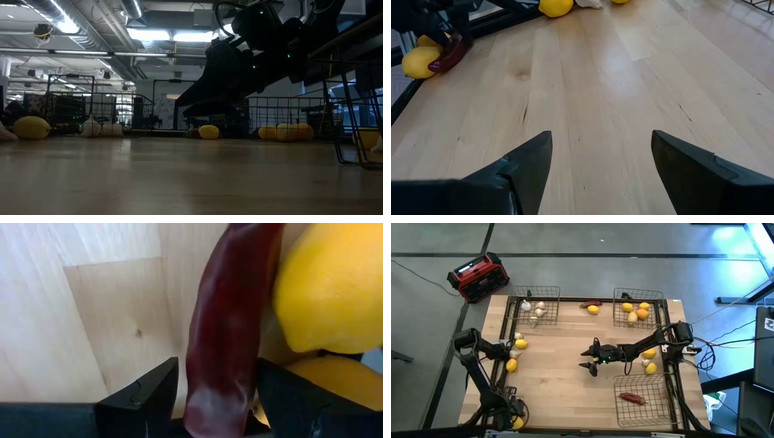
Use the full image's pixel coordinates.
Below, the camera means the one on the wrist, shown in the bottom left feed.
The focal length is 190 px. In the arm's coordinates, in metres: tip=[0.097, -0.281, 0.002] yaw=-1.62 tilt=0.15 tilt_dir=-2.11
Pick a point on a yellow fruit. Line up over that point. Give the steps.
Yellow fruit: at (332, 289)
Going straight down, the gripper lands at: (211, 366)
Gap right in the picture ≈ 0.034 m
Gap up in the picture ≈ 0.049 m
Picture right, in the arm's axes = (cos(yaw), sin(yaw)) = (cos(-1.62), sin(-1.62)) = (-0.049, -0.999)
Picture up, in the arm's axes = (-sin(yaw), cos(yaw)) = (0.999, -0.049)
Move = gap right × picture right + gap up × picture up = 0.034 × (-0.049, -0.999) + 0.049 × (0.999, -0.049) = (0.047, -0.036) m
Target = tip + move = (0.097, -0.281) + (0.047, -0.036) = (0.144, -0.317) m
Distance to move = √(0.047² + (-0.036)²) = 0.059 m
Lined up to begin with (within 0.02 m)? 0.059 ≥ 0.02, so no
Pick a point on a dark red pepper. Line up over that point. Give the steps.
Dark red pepper: at (224, 336)
Going straight down, the gripper lands at: (211, 366)
Gap right in the picture ≈ 0.001 m
Gap up in the picture ≈ 0.027 m
Picture right, in the arm's axes = (cos(yaw), sin(yaw)) = (cos(-1.62), sin(-1.62)) = (-0.049, -0.999)
Picture up, in the arm's axes = (-sin(yaw), cos(yaw)) = (0.999, -0.049)
Move = gap right × picture right + gap up × picture up = 0.001 × (-0.049, -0.999) + 0.027 × (0.999, -0.049) = (0.027, -0.002) m
Target = tip + move = (0.097, -0.281) + (0.027, -0.002) = (0.124, -0.283) m
Distance to move = √(0.027² + (-0.002)²) = 0.027 m
Lined up to begin with (within 0.02 m)? 0.027 ≥ 0.02, so no
